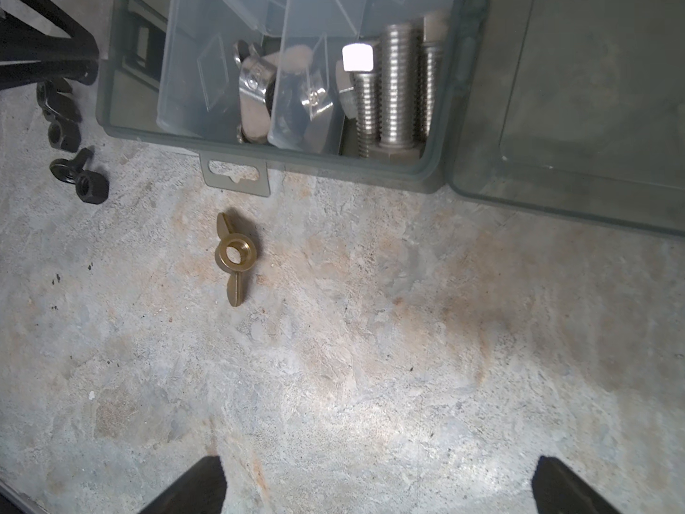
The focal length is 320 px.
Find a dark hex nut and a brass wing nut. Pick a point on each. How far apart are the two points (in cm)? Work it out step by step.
Dark hex nut: pixel (91, 186), depth ≈ 25.2 cm
Brass wing nut: pixel (233, 239), depth ≈ 19.6 cm
Offset in the image plane ≈ 14.5 cm
Depth offset = 25.2 − 19.6 = 5.6 cm
Distance = √(offset in the image plane² + depth offset²) = √(14.5² + 5.6²) = 15.5 cm
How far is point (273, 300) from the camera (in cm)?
20.7
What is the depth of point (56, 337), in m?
0.295
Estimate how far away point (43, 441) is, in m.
0.310
